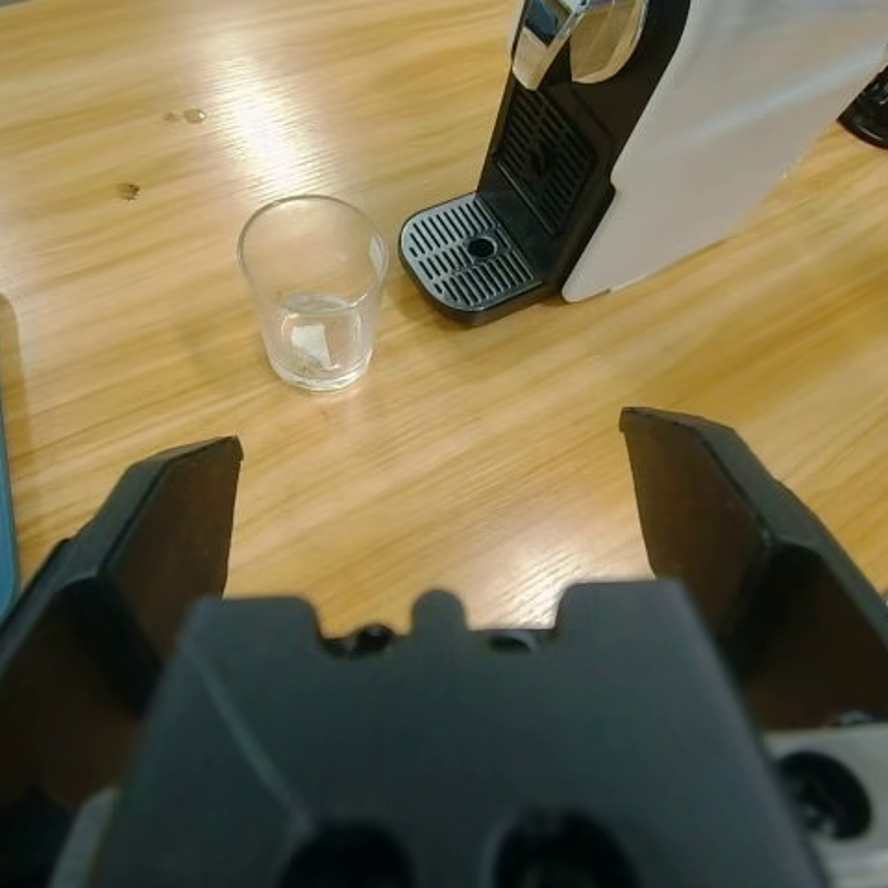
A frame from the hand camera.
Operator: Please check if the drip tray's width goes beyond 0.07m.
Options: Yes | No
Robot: Yes
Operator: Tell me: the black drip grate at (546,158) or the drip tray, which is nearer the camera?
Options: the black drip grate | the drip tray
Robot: the black drip grate
